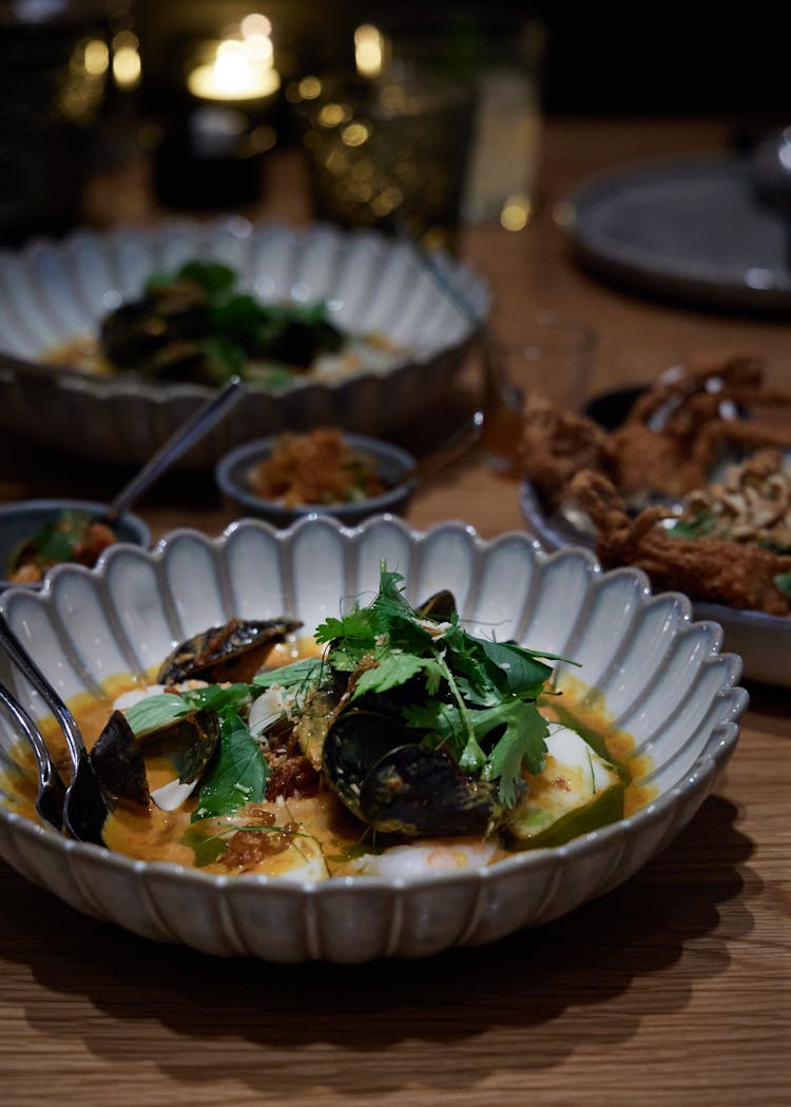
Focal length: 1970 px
Please, the length of the seafood dish @ (219, 334) (centimeters)?
17.0
How far does the camera sit from the seafood dish @ (219, 334) (centimeters)?
94.6
What's the actual width across the open mussel @ (401, 778) (centimeters)?
2.9
